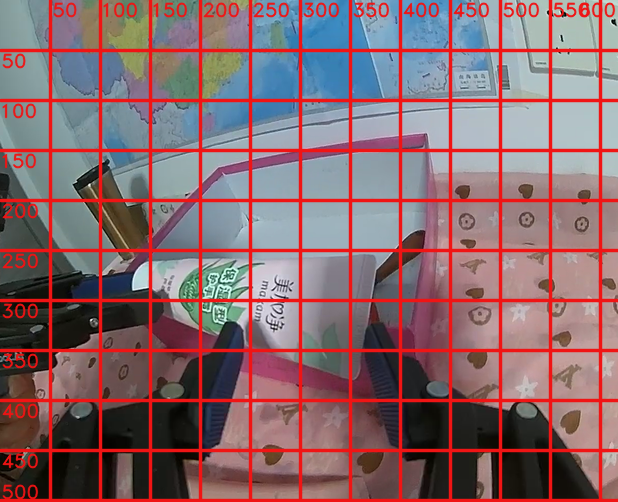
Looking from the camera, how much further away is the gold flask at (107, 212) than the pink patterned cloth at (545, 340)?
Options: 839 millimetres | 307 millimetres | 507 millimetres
307 millimetres
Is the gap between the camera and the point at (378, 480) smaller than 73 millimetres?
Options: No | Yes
No
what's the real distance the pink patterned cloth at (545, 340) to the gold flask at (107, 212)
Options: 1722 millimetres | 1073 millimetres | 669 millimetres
669 millimetres
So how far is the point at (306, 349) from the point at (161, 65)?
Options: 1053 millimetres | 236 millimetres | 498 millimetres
498 millimetres
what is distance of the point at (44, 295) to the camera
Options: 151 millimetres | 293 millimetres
151 millimetres
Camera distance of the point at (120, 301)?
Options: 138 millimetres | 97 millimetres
138 millimetres
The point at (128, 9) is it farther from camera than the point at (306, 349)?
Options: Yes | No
Yes
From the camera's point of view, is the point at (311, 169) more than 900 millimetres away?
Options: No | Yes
No
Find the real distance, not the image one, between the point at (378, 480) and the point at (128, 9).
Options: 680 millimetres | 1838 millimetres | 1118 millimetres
680 millimetres
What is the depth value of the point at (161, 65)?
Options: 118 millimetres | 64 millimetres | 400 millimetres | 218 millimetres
400 millimetres
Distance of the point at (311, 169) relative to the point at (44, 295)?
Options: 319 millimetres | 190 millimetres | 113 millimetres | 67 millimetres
319 millimetres
